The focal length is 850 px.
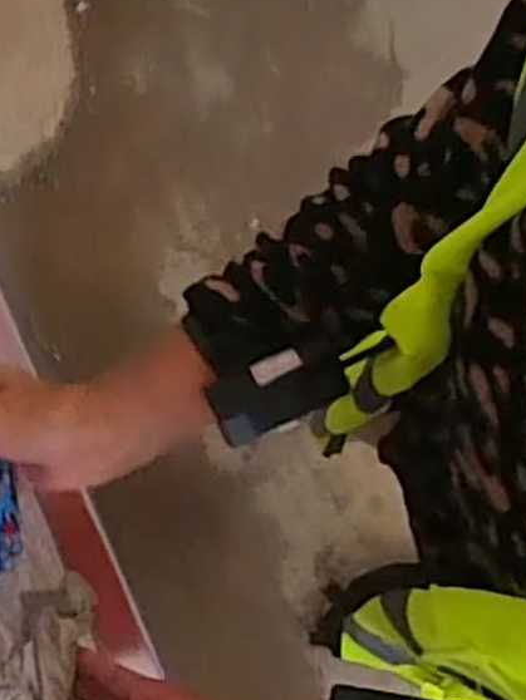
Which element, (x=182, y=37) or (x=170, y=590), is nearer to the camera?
(x=170, y=590)

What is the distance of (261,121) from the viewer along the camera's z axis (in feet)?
4.91

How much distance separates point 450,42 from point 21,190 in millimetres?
812

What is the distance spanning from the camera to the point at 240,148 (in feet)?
4.92

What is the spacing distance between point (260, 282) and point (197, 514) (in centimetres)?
86.7

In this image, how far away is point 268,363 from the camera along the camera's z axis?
0.43 meters

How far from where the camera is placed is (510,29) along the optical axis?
33.2 centimetres

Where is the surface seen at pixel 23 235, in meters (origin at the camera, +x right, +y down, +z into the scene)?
(-0.405, -0.195, 1.375)

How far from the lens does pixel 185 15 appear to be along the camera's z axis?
143.9 centimetres

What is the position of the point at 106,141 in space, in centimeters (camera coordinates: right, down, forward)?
(-27.2, -36.5, 141.6)

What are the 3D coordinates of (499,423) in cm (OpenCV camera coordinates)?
(8.8, 2.6, 35.2)

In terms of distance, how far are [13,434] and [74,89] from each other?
107.6cm

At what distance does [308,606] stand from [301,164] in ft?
2.40

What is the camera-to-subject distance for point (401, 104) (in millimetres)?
1547

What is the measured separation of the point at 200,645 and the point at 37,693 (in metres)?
0.84

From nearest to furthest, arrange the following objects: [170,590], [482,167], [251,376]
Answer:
[482,167] → [251,376] → [170,590]

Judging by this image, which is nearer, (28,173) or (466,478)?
(466,478)

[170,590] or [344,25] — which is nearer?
[170,590]

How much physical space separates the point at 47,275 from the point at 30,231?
80 mm

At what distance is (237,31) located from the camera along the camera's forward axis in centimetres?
146.7

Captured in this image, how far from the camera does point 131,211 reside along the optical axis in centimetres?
147.0

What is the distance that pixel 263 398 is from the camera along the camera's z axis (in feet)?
1.40

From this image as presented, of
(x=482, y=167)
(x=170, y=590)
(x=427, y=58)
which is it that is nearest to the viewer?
(x=482, y=167)
